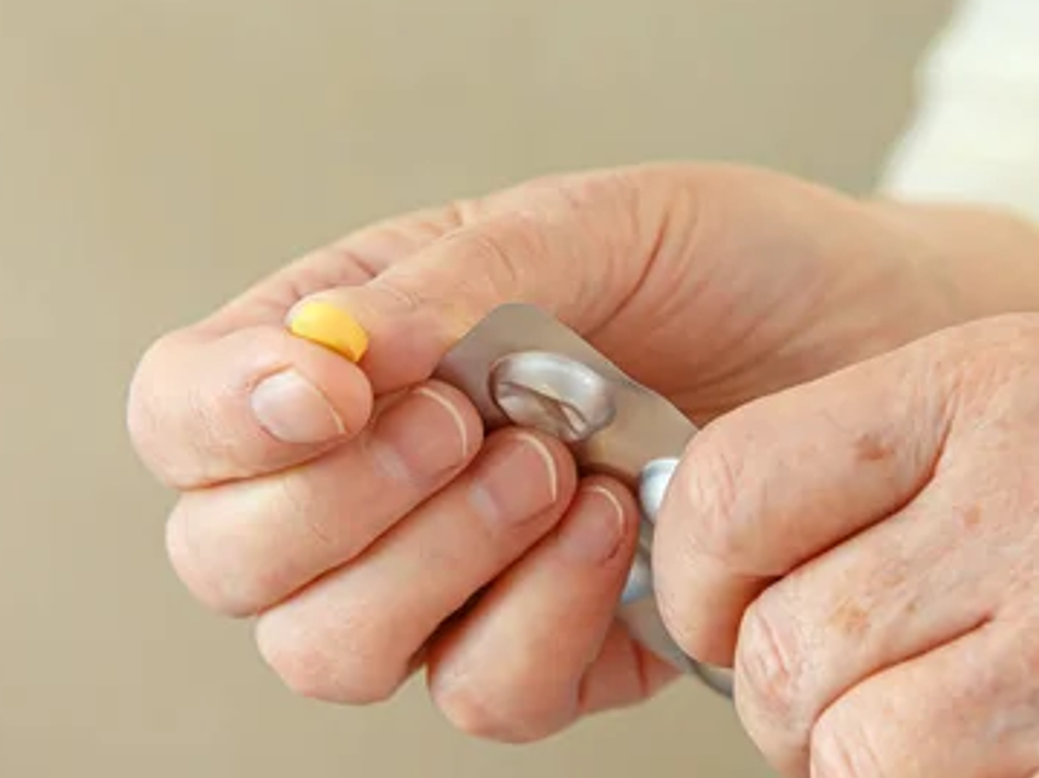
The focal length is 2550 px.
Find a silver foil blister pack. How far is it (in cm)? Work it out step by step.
Pixel: (591, 432)
Edges: (502, 308), (730, 692)
Size in the image = √((730 - 502)² + (692 - 308)²) = 447 px
Physical size ≈ 5.0 cm
Depth = focal length × physical size / size in the image = 2550 × 5.0 / 447 = 28.5 cm
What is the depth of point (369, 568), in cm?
29.3
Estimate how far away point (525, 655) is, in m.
0.300
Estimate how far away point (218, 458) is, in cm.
28.1
